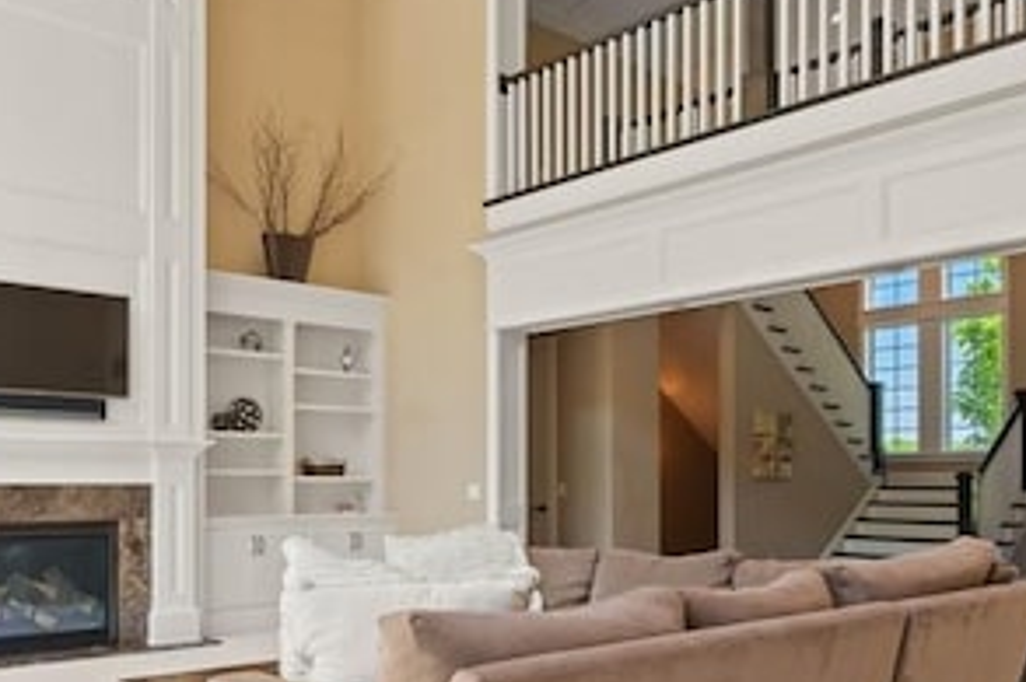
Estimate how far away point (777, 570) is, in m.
3.718
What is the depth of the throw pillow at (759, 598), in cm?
265.0
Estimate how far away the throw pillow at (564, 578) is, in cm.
459.4
